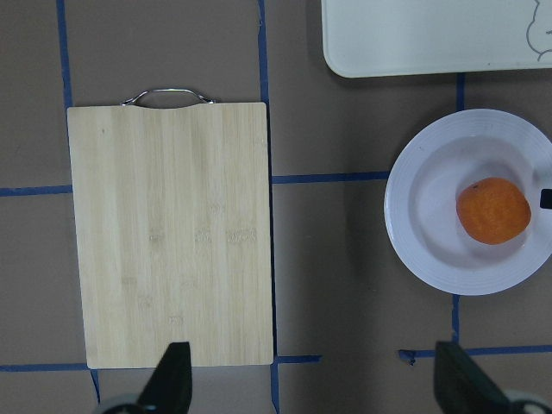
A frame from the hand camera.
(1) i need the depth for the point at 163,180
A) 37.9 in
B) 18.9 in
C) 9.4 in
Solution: B
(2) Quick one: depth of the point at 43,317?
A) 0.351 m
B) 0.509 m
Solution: B
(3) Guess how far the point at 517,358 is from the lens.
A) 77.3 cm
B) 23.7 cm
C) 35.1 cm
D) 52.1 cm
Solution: D
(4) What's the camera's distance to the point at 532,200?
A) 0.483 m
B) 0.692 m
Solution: A
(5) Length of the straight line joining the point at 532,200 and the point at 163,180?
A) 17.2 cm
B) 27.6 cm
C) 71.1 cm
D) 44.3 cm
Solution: D
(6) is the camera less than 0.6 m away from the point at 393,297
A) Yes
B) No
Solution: A
